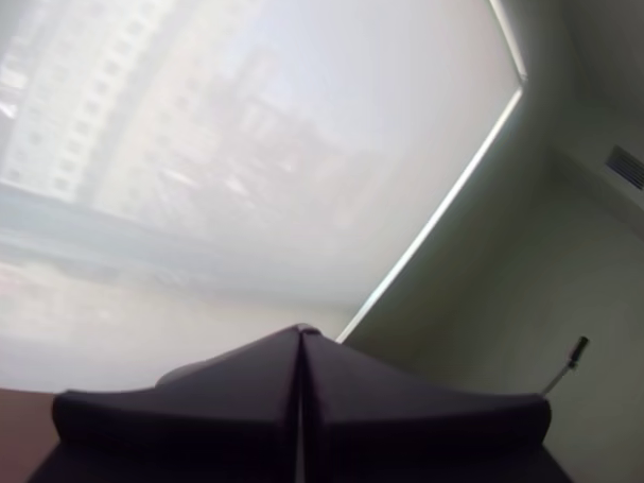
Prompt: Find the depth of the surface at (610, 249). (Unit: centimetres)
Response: 150.0

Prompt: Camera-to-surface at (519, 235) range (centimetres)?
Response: 183.6

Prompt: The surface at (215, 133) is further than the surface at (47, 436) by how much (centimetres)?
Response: 26.3

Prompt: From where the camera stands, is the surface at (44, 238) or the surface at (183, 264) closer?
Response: surface at (44, 238)

